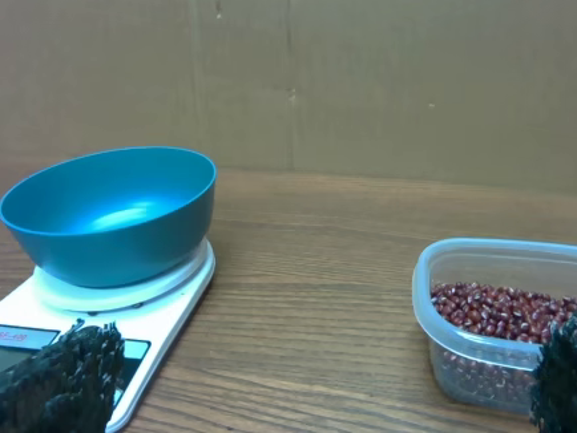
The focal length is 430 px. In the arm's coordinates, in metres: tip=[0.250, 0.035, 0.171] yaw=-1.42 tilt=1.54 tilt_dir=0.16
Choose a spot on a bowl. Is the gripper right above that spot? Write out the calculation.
Bowl: pixel (88, 239)
Spot straight below the gripper: below the picture
Gap right in the picture ≈ -0.171 m
Gap up in the picture ≈ 0.179 m
Picture right, in the arm's axes = (cos(yaw), sin(yaw)) = (cos(-1.42), sin(-1.42)) = (0.150, -0.989)
Picture up, in the arm's axes = (-sin(yaw), cos(yaw)) = (0.989, 0.150)
Move = gap right × picture right + gap up × picture up = -0.171 × (0.150, -0.989) + 0.179 × (0.989, 0.150) = (0.151, 0.196) m
Goal = tip + move = (0.250, 0.035) + (0.151, 0.196) = (0.401, 0.231) m
Length of the move = √(0.151² + 0.196²) = 0.247 m
Lined up (within 0.02 m)? 0.247 ≥ 0.02, so no
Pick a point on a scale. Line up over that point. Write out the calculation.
Scale: pixel (149, 306)
Spot straight below the gripper: below the picture
Gap right in the picture ≈ -0.147 m
Gap up in the picture ≈ 0.194 m
Picture right, in the arm's axes = (cos(yaw), sin(yaw)) = (cos(-1.42), sin(-1.42)) = (0.150, -0.989)
Picture up, in the arm's axes = (-sin(yaw), cos(yaw)) = (0.989, 0.150)
Move = gap right × picture right + gap up × picture up = -0.147 × (0.150, -0.989) + 0.194 × (0.989, 0.150) = (0.170, 0.174) m
Goal = tip + move = (0.250, 0.035) + (0.170, 0.174) = (0.420, 0.209) m
Length of the move = √(0.170² + 0.174²) = 0.243 m
Lined up already (within 0.02 m)? 0.243 ≥ 0.02, so no
